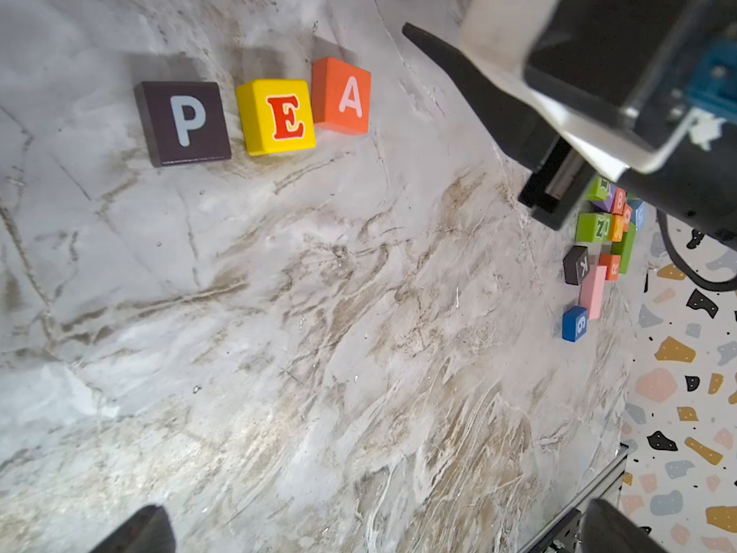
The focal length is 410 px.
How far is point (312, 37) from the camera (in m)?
0.211
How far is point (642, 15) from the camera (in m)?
0.070
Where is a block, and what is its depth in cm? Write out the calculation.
Location: (271, 100)
Opposite edges: (241, 120), (311, 110)
Apparent size = sqrt((311 - 241)^2 + (120 - 110)^2) = 71 px
Physical size: about 3.2 cm
Depth = focal length * physical size / apparent size = 410 * 3.2 / 71 = 18.5 cm
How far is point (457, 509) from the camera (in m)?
0.385
